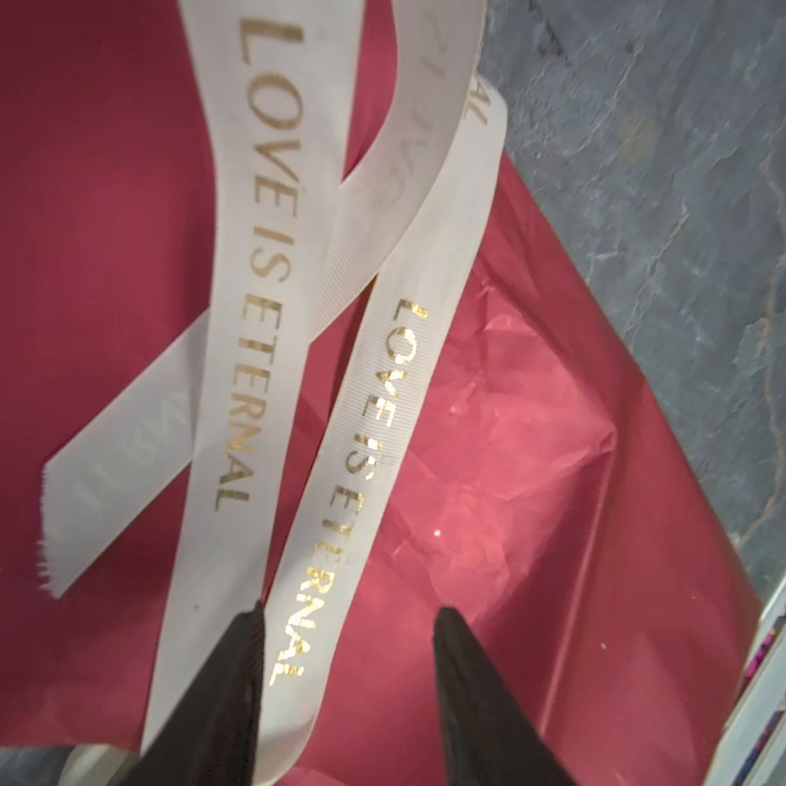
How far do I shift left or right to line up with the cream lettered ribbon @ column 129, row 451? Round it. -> left: 2 inches
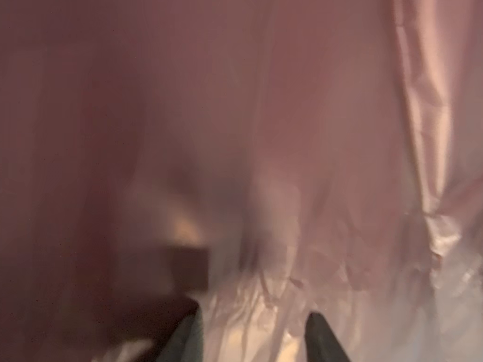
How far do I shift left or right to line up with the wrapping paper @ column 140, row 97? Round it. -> left: 1 inch
